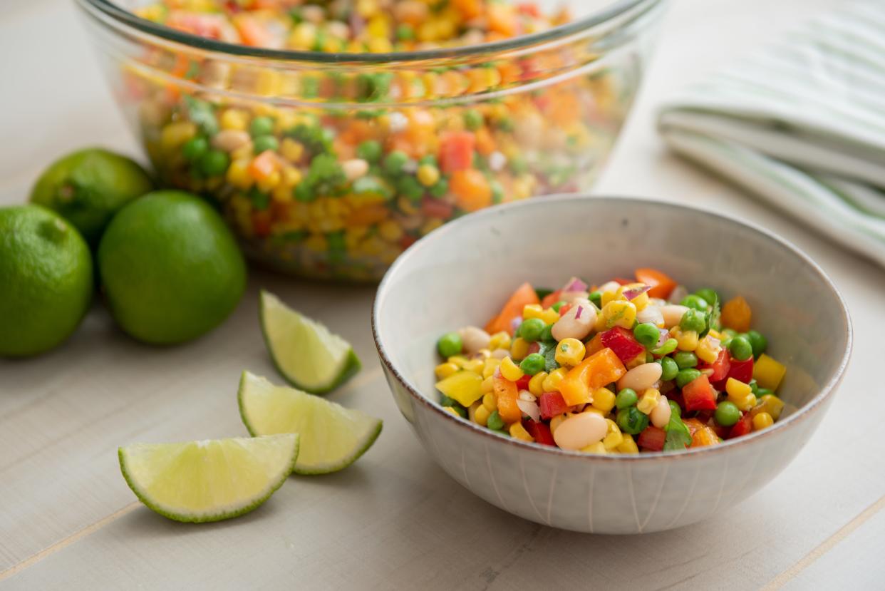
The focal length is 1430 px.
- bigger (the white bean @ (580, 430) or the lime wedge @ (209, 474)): the lime wedge
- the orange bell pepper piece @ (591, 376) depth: 44 cm
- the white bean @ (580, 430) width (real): 1 cm
